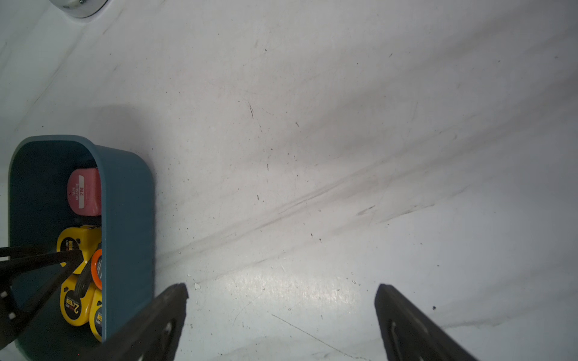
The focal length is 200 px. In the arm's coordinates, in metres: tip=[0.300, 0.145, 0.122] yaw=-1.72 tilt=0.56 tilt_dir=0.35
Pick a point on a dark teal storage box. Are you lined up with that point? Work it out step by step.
Dark teal storage box: pixel (47, 157)
Spot straight below the gripper: (313, 238)
Offset right in the image ≈ -0.322 m
Offset up in the image ≈ 0.079 m
Image right, in the arm's axes = (cos(yaw), sin(yaw)) = (cos(-1.72), sin(-1.72)) = (-0.149, -0.989)
Image up, in the arm's axes = (-sin(yaw), cos(yaw)) = (0.989, -0.149)
Move = offset right * image right + offset up * image up = -0.322 * (-0.149, -0.989) + 0.079 * (0.989, -0.149) = (0.126, 0.307) m
Target = tip + move = (0.300, 0.145) + (0.126, 0.307) = (0.426, 0.452) m
Distance to move = sqrt(0.126^2 + 0.307^2) = 0.332 m
Lined up (within 0.02 m)? 0.332 >= 0.02, so no
